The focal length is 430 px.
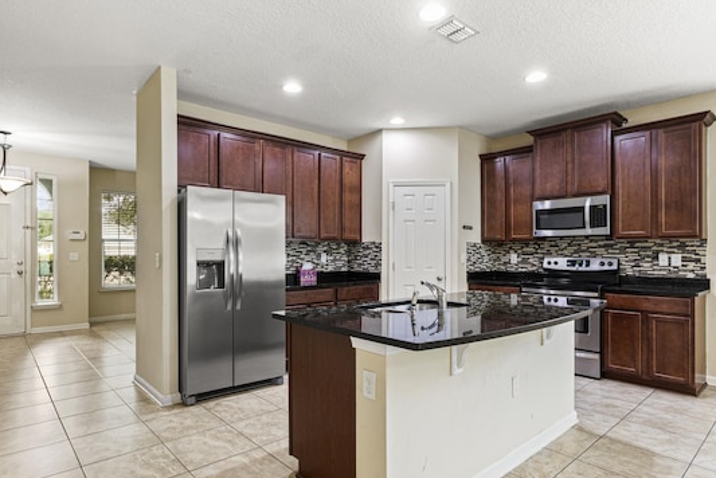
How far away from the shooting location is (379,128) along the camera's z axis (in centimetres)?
528

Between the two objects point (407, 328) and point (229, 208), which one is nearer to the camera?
point (407, 328)

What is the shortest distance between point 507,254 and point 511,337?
3355 mm

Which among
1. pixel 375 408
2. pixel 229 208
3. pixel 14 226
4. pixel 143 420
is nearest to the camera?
pixel 375 408

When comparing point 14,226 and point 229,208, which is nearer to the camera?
point 229,208

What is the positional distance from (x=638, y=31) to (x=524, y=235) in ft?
8.55

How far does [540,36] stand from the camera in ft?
10.0

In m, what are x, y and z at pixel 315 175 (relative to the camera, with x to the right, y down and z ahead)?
(-0.52, -0.75, 5.04)

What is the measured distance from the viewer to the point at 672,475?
2.45 meters

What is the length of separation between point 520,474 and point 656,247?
315cm

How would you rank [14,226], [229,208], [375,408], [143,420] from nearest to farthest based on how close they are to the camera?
[375,408]
[143,420]
[229,208]
[14,226]

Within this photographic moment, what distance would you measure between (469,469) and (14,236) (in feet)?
22.2

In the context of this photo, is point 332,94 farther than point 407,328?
Yes

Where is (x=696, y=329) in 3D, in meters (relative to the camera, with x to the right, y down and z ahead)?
(2.94, 0.79, 3.87)

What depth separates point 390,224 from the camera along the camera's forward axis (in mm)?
5262

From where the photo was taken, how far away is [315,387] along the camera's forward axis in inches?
86.9

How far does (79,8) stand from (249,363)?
288 cm

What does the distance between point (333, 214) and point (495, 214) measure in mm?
2040

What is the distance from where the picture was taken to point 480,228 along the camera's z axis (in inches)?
220

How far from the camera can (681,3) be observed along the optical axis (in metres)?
2.68

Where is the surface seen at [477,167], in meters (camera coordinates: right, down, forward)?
(1.53, -0.92, 5.60)

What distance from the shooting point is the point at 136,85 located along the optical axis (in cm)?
375

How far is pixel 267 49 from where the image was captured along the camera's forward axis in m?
3.15
